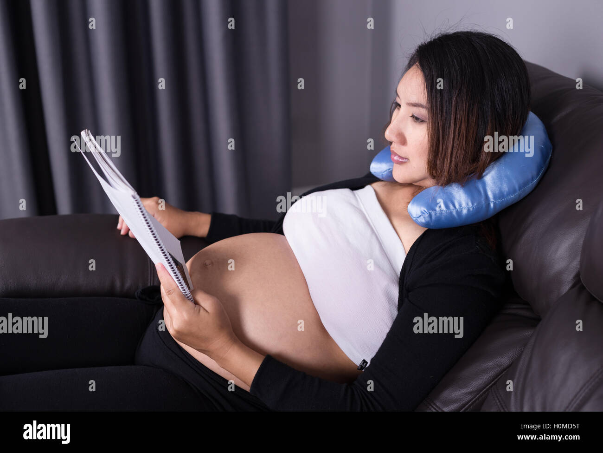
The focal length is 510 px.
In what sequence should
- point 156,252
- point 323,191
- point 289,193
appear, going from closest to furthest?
point 156,252
point 323,191
point 289,193

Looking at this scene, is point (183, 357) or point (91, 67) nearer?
point (183, 357)

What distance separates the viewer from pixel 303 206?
45.9 inches

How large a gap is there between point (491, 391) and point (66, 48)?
1.84 metres

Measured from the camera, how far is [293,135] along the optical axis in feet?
7.97

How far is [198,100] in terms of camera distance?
6.81ft

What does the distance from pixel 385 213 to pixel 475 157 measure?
22 cm

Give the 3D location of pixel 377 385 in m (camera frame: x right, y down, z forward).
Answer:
(0.13, 0.28, 0.88)

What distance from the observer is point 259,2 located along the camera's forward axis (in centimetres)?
202

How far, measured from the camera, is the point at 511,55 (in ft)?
3.12

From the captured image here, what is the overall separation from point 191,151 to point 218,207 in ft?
0.86

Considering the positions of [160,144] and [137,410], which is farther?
[160,144]

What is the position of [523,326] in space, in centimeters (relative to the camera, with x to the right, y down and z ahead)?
(39, 18, 90)

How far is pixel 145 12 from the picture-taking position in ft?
6.43

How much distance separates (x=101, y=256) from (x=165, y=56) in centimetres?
99

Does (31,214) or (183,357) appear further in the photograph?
(31,214)

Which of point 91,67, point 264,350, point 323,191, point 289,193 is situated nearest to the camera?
point 264,350

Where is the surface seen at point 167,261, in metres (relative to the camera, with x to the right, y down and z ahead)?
(-0.21, 0.06, 0.79)

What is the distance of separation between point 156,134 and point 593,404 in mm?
1846

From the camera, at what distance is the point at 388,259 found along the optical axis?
1026mm

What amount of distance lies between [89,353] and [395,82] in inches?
66.3

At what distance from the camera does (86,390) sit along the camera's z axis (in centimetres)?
92

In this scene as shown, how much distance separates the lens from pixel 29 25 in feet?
6.12
